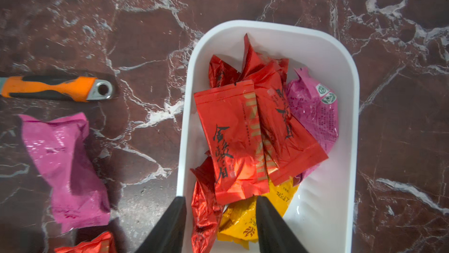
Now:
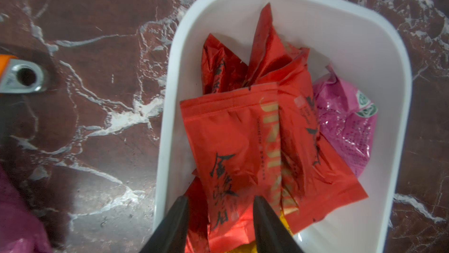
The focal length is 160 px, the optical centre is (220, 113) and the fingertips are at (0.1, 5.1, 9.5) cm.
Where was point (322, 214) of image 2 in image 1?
[297, 173]
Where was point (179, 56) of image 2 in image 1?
[193, 70]
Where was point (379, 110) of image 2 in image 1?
[338, 98]
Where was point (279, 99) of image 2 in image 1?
[256, 91]
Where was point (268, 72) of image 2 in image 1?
[249, 75]
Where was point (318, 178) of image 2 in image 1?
[291, 146]
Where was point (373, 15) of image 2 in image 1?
[322, 34]
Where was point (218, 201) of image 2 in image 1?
[220, 159]
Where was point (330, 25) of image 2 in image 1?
[293, 42]
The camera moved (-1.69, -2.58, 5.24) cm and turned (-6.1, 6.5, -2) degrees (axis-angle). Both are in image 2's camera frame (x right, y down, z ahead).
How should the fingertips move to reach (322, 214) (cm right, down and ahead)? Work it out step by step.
Same point in image 1: (297, 173)
Lens distortion: small
Corrected for the turn = (297, 173) rotated by (6.1, -6.5, 2) degrees = (272, 154)
Parallax in y = 154 − 214 = -60 px
Pixels from centre = 154 − 113 = 41 px
Depth = (focal length × move down − pixels from centre × move ahead) ÷ parallax = (160 × (-2.58) − 41 × 5.24) ÷ (-60) = (-412.8 − 214.84) ÷ (-60) = -627.64 ÷ (-60) = 10.5 cm
Right of the camera ≈ 6.8 cm
Down from the camera ≈ 6.2 cm
From the fingertips = (right, down, depth) − fingertips = (6.8, 6.2, 10.5) − (0.1, 5.1, 9.5) = (6.7, 1.1, 1.0) cm
Would the fingertips close on that exact spot? no
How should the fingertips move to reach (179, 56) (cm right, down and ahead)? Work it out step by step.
Same point in image 1: (193, 70)
Lens distortion: small, but non-square pixels can throw off triangulation
Depth ≈ 8.3 cm
Right of the camera ≈ -2.1 cm
Down from the camera ≈ -2.8 cm
From the fingertips = (right, down, depth) − fingertips = (-2.1, -2.8, 8.3) − (0.1, 5.1, 9.5) = (-2.2, -7.9, -1.2) cm
Would the fingertips close on that exact spot? no
